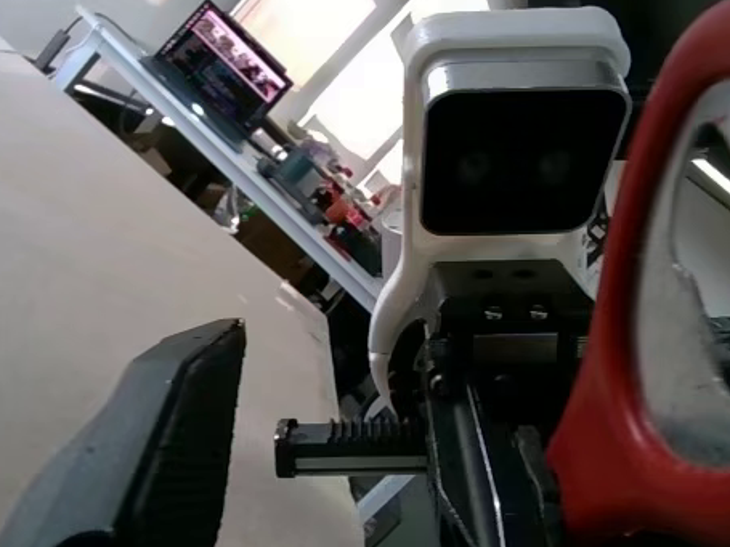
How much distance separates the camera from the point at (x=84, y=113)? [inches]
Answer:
I'd estimate 22.7 inches.
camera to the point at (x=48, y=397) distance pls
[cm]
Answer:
Estimated at 24.1 centimetres.
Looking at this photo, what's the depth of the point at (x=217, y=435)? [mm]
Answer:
I'd say 84 millimetres.
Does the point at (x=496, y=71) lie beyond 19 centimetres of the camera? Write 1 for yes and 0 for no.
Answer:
0
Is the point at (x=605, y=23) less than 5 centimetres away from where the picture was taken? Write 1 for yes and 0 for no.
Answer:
0
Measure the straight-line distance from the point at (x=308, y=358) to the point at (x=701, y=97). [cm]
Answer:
About 45.6 centimetres.
